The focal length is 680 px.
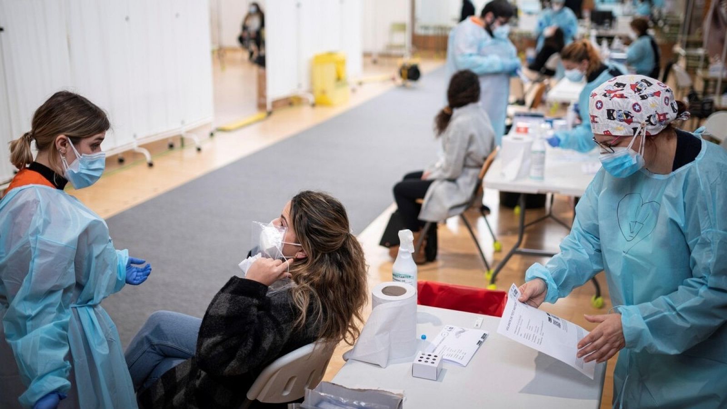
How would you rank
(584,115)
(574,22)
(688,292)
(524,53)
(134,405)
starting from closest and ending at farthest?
(688,292) < (134,405) < (584,115) < (574,22) < (524,53)

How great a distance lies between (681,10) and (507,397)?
15402mm

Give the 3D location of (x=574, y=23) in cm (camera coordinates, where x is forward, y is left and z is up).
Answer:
(977, -303, 260)

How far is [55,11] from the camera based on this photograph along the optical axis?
17.9 ft

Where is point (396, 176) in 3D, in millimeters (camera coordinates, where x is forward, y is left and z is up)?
(6684, -324, 275)

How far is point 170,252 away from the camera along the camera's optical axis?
15.5 ft

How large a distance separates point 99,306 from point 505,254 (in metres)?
3.18

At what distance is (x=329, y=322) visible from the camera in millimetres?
2068

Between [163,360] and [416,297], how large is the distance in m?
0.99

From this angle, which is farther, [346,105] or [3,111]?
[346,105]

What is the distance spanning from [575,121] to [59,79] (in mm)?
4153

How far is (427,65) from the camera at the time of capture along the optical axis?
1536 cm

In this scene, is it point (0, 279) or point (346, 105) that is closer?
point (0, 279)

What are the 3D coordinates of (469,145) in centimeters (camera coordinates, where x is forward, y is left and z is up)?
(441, -69, 38)

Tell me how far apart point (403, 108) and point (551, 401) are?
28.2 feet

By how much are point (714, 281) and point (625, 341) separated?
29 centimetres

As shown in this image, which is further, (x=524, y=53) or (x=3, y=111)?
(x=524, y=53)

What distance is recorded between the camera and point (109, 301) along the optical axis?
4020mm

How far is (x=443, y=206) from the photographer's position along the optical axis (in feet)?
14.1

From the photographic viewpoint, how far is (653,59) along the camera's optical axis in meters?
8.23

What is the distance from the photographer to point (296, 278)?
2.09 m

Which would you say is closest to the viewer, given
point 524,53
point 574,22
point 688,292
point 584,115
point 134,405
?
point 688,292

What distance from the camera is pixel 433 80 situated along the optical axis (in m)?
13.1
